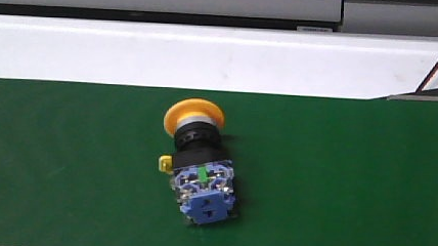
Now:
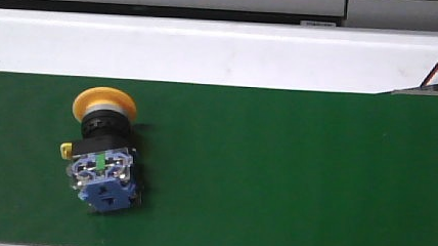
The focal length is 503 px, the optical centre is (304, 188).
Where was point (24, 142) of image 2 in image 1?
[20, 148]
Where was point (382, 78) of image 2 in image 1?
[378, 83]
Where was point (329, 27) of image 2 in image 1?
[325, 32]
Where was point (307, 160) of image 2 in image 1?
[303, 165]
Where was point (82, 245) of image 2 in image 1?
out of view
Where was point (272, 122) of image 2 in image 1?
[269, 127]
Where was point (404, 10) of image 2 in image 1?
[400, 16]
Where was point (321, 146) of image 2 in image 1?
[318, 151]
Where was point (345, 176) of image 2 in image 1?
[341, 181]
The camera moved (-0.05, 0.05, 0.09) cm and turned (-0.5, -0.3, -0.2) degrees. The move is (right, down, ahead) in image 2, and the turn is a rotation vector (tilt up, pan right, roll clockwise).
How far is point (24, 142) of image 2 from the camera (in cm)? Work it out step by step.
Same point in image 1: (20, 148)
Lens distortion: small
Corrected for the turn = (20, 148) rotated by (0.5, 0.3, 0.2) degrees = (23, 143)
Disparity in x = 23 − 24 = -1 px, too small to triangulate
Depth by eye ≈ 34.0 cm
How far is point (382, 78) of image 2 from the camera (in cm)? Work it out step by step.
Same point in image 1: (378, 83)
Lens distortion: small
Corrected for the turn = (378, 83) rotated by (0.5, 0.3, 0.2) degrees = (381, 79)
Disparity in x = 381 − 382 = -1 px, too small to triangulate
Depth by eye ≈ 49.3 cm
